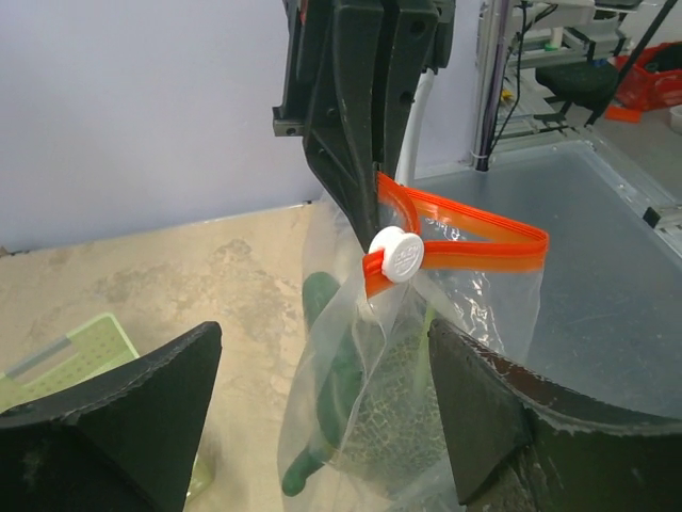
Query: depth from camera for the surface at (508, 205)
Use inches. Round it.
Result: 31 in.
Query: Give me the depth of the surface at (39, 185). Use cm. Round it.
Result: I'd say 79 cm.
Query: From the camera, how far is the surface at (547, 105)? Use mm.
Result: Looks like 1031 mm.
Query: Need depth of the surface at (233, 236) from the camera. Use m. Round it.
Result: Depth: 0.82 m.
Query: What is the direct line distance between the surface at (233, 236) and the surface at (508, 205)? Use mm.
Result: approx 535 mm
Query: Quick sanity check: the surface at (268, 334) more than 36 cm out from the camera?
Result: Yes.
